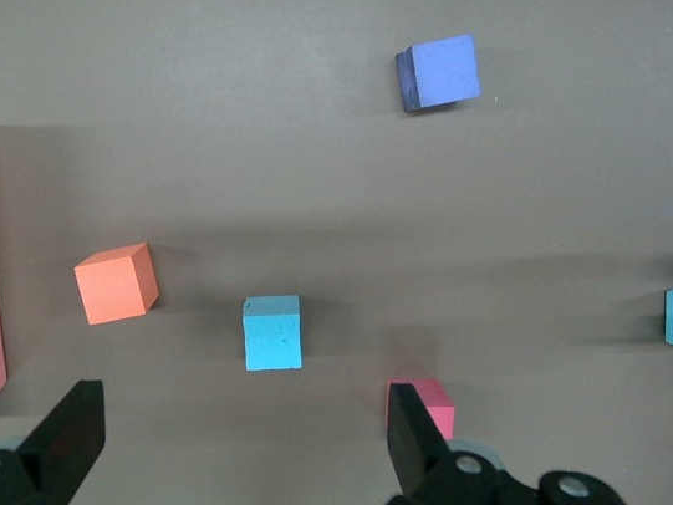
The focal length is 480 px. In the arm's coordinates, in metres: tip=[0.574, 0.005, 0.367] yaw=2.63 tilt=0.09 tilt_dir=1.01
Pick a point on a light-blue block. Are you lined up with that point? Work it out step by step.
Light-blue block: at (270, 317)
Spot straight below the gripper: (270, 207)
Error right in the picture: about -0.001 m
Error up in the picture: about -0.100 m
Picture right, in the arm's axes = (cos(yaw), sin(yaw)) = (cos(2.63), sin(2.63)) = (-0.872, 0.490)
Picture up, in the arm's axes = (-sin(yaw), cos(yaw)) = (-0.490, -0.872)
Move = error right * picture right + error up * picture up = -0.001 * (-0.872, 0.490) + (-0.100) * (-0.490, -0.872) = (0.050, 0.087) m
Target = tip + move = (0.574, 0.005) + (0.050, 0.087) = (0.624, 0.092) m
Distance to move = sqrt(0.050^2 + 0.087^2) = 0.100 m
Lined up (within 0.02 m)? 0.100 >= 0.02, so no
